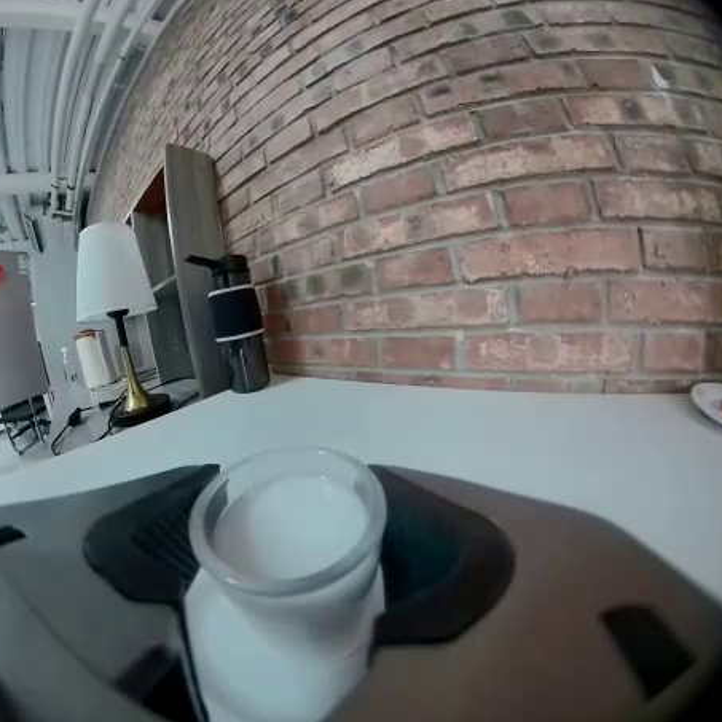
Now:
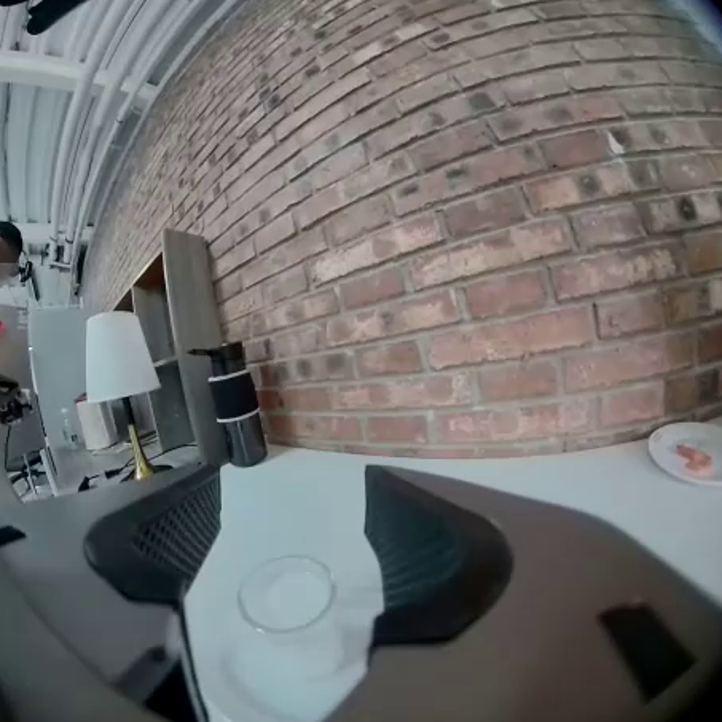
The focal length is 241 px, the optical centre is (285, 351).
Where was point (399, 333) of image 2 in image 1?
[427, 240]
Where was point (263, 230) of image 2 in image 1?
[275, 138]
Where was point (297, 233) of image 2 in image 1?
[313, 137]
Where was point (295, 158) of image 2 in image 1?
[313, 65]
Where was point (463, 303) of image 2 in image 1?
[500, 208]
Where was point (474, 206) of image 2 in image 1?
[511, 110]
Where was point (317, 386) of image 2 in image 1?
[330, 304]
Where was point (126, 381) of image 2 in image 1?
[118, 294]
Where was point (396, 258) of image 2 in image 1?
[425, 158]
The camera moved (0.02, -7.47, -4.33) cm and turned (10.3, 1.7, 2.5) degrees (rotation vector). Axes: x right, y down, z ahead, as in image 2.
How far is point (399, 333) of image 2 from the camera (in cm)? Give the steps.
Same point in image 1: (427, 240)
Lens distortion: too large to triangulate
Estimated depth ≈ 34.2 cm
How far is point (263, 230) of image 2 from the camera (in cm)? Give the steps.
Same point in image 1: (275, 138)
Lens distortion: too large to triangulate
Estimated depth ≈ 48.8 cm
